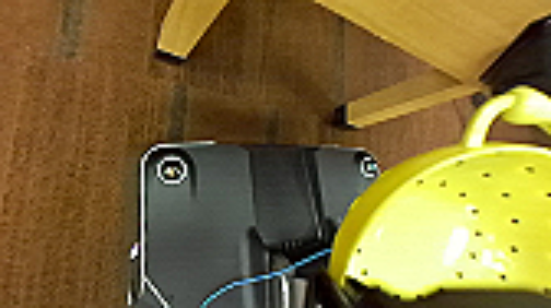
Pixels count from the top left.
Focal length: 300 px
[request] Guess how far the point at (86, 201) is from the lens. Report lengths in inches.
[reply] ~29.2 in
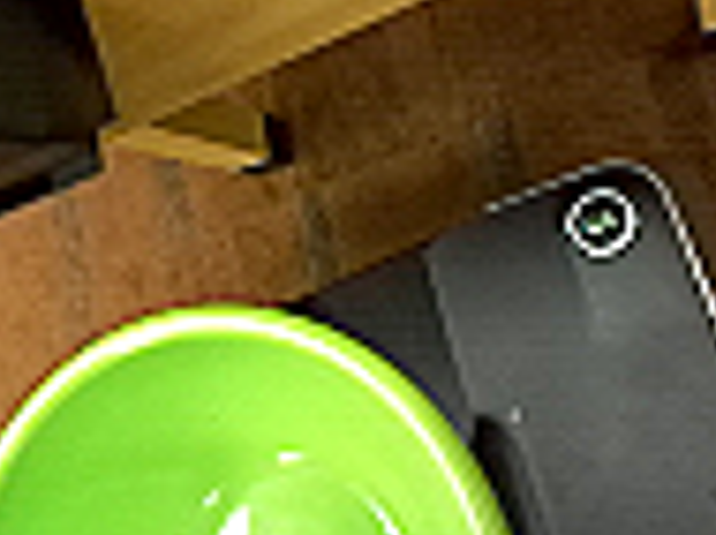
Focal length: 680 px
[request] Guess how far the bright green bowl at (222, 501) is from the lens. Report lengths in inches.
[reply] ~6.9 in
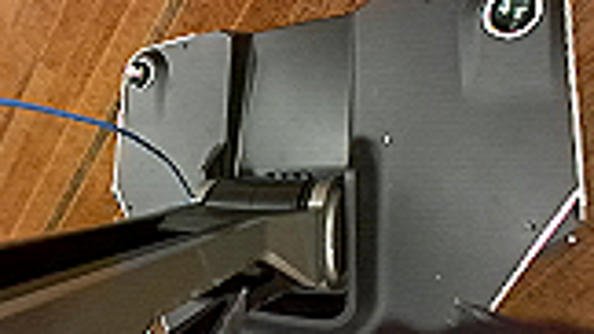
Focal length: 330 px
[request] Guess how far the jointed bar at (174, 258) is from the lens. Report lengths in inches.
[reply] ~7.2 in
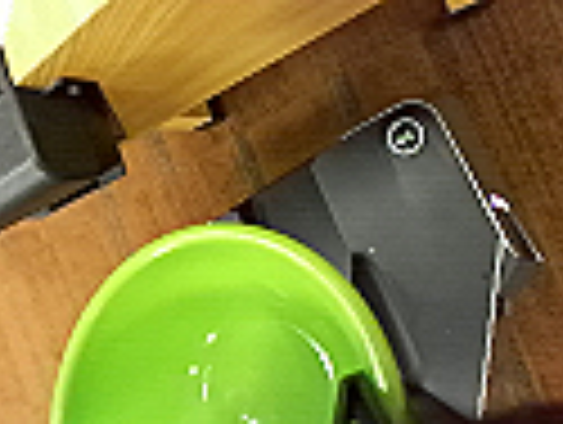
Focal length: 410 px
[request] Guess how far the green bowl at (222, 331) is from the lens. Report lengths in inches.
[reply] ~7.4 in
